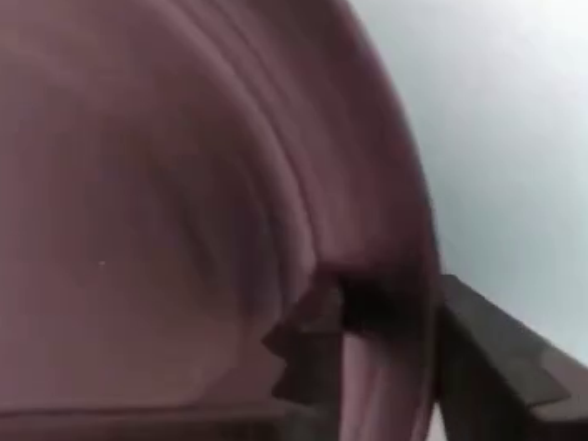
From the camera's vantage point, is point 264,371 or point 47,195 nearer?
point 264,371

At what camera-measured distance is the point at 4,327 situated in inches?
4.93

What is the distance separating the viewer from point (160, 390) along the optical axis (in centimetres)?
12.5

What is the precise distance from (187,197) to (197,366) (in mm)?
39

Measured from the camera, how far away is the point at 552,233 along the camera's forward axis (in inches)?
4.17

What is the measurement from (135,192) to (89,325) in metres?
0.033

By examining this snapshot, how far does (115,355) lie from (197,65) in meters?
0.066

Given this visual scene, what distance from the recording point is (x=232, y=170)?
0.362ft

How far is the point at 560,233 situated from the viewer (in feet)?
0.347

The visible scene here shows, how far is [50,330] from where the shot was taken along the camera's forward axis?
12.4 cm

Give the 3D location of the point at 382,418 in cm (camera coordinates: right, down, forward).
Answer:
(1.7, 3.7, 9.9)

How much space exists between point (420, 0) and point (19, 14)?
0.074m

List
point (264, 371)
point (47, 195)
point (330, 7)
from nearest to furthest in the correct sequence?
point (264, 371) < point (330, 7) < point (47, 195)

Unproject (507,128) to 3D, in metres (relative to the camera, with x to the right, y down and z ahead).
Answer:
(0.041, -0.018, 0.100)

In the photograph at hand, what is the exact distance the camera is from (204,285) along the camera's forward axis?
0.118 m

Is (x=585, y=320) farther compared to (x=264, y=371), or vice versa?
(x=585, y=320)

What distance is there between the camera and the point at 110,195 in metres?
0.114

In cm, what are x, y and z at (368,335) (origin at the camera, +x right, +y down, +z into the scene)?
(1.4, 2.2, 10.2)

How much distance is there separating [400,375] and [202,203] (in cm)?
5.2

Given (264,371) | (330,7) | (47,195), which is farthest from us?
(47,195)

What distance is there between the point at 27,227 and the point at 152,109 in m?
0.038

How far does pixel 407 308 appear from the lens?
0.097m

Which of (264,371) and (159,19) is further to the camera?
(159,19)
